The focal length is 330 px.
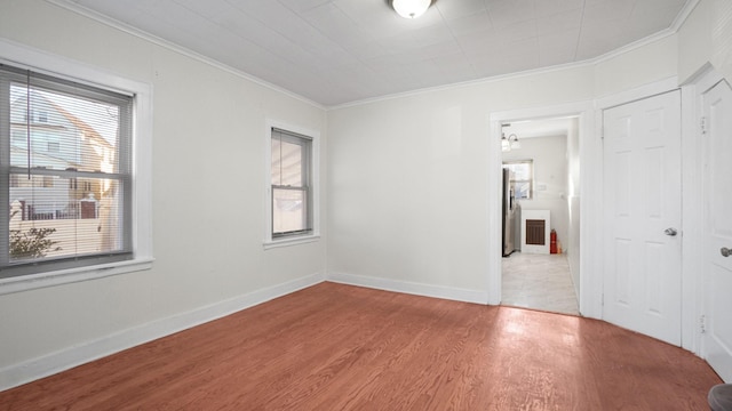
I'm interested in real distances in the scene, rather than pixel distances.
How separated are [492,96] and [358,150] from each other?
1.94 meters

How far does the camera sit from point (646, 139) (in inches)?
118

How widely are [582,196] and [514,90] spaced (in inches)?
55.4

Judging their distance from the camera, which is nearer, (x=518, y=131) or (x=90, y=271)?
(x=90, y=271)

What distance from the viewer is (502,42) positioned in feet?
9.99

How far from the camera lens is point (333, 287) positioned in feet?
15.6

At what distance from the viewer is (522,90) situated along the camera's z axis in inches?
149

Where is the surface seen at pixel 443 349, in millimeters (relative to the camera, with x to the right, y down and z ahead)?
(650, 1218, 2773)

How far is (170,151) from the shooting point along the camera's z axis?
122 inches

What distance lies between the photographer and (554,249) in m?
7.55

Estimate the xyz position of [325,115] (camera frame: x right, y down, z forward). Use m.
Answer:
(-0.63, -1.40, 5.14)

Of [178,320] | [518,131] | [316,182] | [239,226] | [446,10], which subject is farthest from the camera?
[518,131]

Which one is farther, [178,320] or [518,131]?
[518,131]

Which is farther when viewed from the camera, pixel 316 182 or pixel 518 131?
pixel 518 131

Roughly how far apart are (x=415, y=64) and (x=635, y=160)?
232 cm

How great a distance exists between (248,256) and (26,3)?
8.95 ft

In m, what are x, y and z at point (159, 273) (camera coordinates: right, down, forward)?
(-1.88, 0.62, 3.01)

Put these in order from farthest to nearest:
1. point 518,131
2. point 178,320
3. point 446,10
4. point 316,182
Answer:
point 518,131, point 316,182, point 178,320, point 446,10

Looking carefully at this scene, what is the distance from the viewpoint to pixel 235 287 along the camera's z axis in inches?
146

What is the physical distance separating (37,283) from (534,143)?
356 inches

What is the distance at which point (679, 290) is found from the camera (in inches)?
110

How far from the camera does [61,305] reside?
2.42 m

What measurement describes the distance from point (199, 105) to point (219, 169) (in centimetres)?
67
